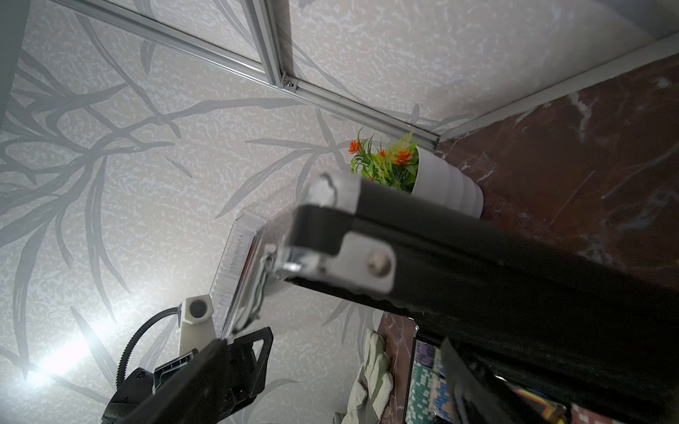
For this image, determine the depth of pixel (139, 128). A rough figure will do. 55 centimeters.
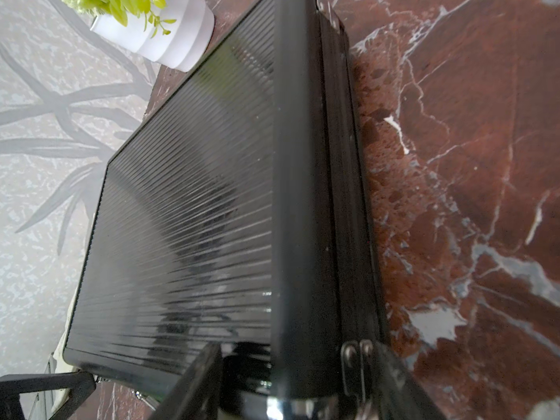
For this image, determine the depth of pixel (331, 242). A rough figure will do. 10 centimeters.
